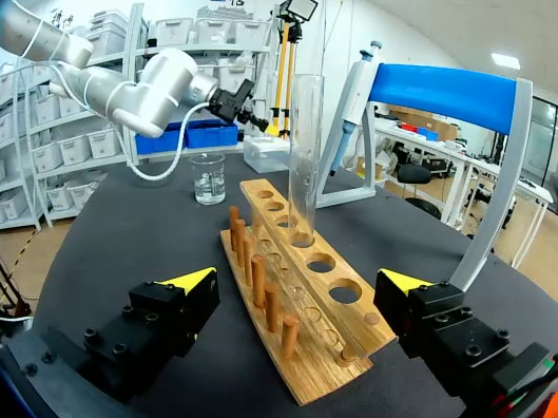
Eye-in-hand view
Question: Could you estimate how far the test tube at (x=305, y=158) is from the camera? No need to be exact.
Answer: around 6 inches

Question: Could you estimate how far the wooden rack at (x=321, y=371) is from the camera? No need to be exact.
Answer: around 6 inches

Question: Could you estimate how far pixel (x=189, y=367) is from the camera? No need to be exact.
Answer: around 6 inches

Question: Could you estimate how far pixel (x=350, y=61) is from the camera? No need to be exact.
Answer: around 92 inches

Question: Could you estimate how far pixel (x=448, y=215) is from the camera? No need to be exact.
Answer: around 60 inches

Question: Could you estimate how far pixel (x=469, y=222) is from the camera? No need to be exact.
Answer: around 72 inches

